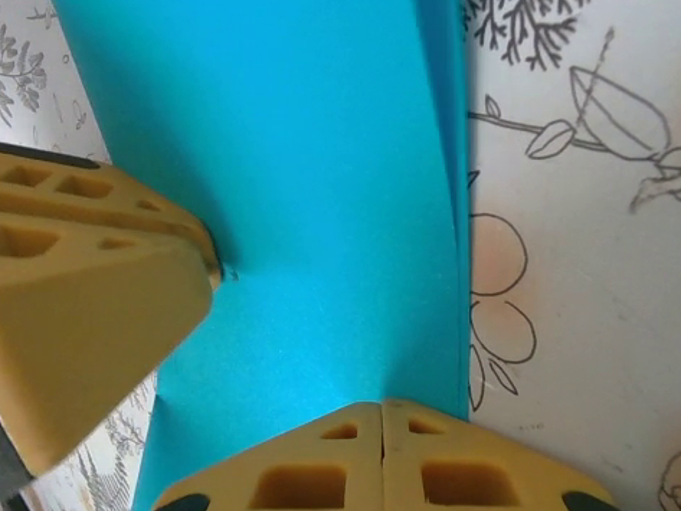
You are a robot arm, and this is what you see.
Q1. Which is at a greater distance from the camera, point 59,336 or point 71,220?
(a) point 59,336 (b) point 71,220
A1. b

Q2. hey which is further back, point 185,396 or the paper seen at 295,137
(a) the paper seen at 295,137 (b) point 185,396
A2. b

Q3. Estimate the distance between the camera and point 249,252.
(a) 0.07 metres (b) 0.11 metres (c) 0.17 metres
A3. b

Q4. Is point 344,189 more distant from the camera than 0.06 metres?
(a) No (b) Yes
A4. b

Q5. Find the real distance, not the image one, between point 268,84 and point 367,290.
(a) 0.02 metres (b) 0.03 metres
A5. b

Q6. How long would a straight line from the paper seen at 295,137 to point 249,252 be? Round it.
A6. 0.03 metres.

Q7. Checking: how far is point 268,84 from my camera right now?
(a) 0.13 metres (b) 0.08 metres
A7. b

